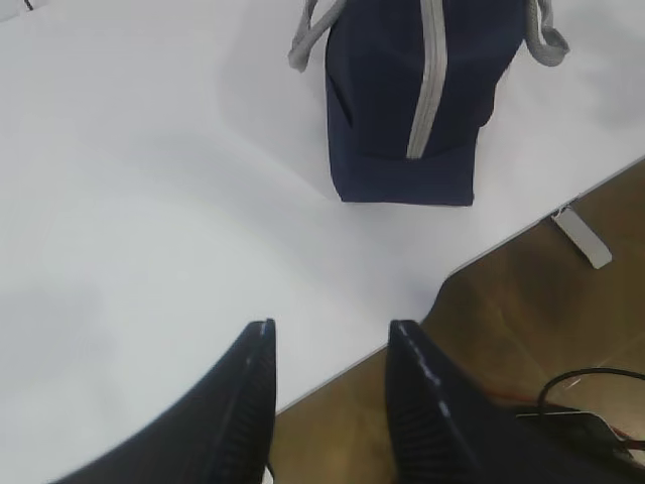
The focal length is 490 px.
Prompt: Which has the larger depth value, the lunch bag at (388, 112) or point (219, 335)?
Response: point (219, 335)

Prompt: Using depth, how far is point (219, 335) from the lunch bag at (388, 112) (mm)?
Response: 251 mm

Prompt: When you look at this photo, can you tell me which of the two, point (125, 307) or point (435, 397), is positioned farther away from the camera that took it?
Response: point (125, 307)

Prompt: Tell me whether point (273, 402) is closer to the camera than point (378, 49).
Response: yep

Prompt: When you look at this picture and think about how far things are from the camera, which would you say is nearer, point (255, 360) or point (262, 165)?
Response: point (255, 360)

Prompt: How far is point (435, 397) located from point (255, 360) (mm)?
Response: 34 mm

